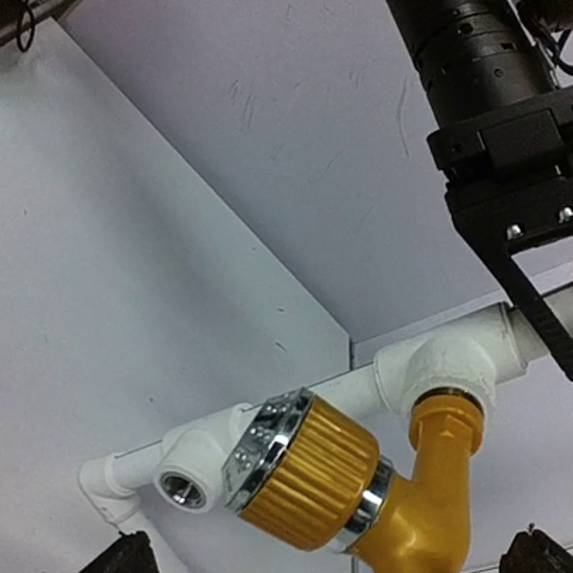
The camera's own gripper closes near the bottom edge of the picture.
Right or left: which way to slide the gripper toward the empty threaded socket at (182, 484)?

left

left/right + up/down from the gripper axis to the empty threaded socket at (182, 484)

8.5 centimeters to the left, then 11.0 centimeters down

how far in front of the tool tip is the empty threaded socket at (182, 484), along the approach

12.7 centimeters

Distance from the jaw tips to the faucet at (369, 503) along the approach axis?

2.2 centimeters

